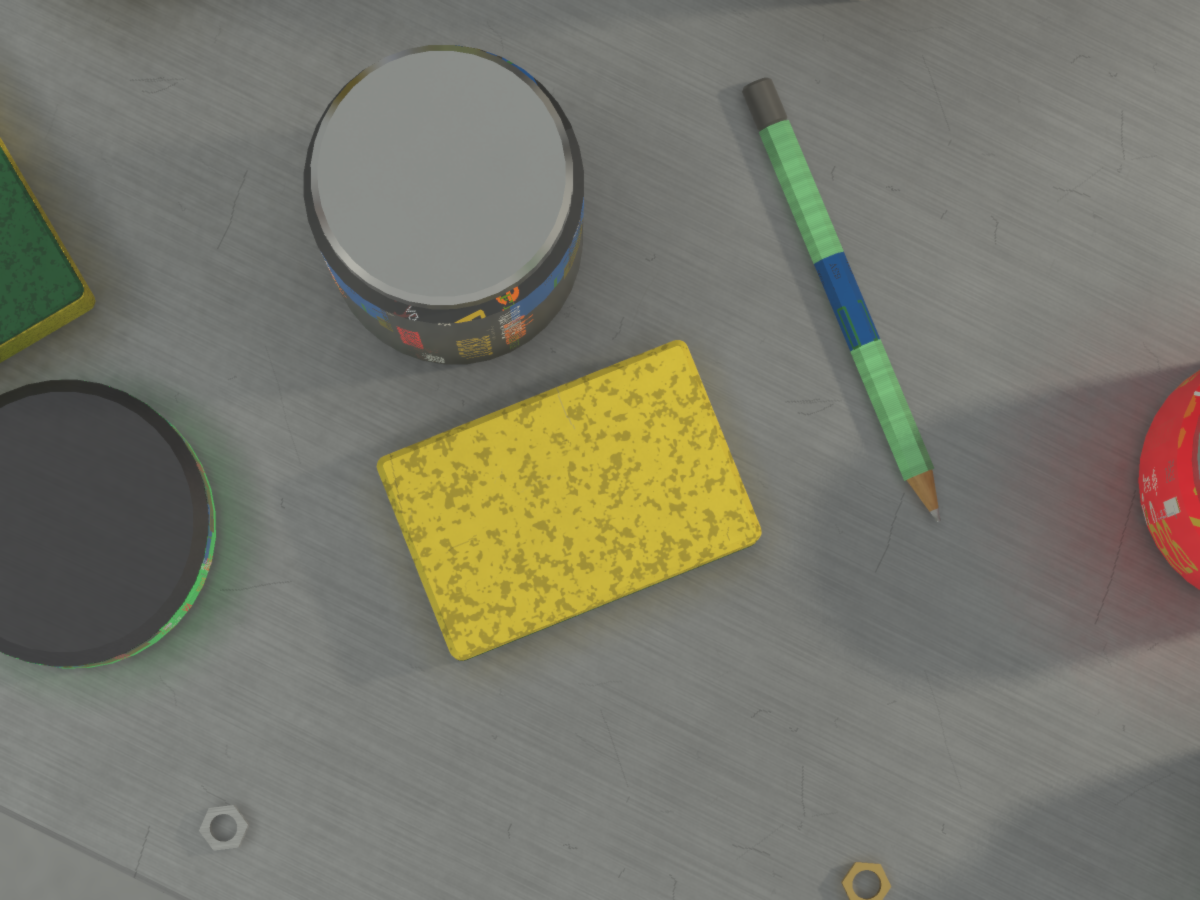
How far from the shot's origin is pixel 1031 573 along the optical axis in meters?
1.258

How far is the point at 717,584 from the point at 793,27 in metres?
0.172

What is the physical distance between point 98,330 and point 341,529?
9.6cm

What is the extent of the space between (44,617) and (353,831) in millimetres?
115

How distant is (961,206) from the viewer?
126.7cm

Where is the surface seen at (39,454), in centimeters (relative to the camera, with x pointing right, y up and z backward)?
(-16.5, -0.1, -122.4)

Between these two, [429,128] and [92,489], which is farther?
[92,489]

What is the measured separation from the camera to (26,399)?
4.019ft

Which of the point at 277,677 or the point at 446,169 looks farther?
the point at 277,677

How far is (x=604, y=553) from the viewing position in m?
1.227

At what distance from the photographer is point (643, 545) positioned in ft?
4.028

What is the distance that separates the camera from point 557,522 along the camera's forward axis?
122.8 cm

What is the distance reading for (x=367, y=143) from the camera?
1.122m

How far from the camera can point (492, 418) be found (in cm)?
123.0

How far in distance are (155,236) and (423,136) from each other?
0.168 m

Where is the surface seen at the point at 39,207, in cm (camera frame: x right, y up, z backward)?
(-16.8, 7.3, -124.8)

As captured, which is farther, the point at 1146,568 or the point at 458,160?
the point at 1146,568
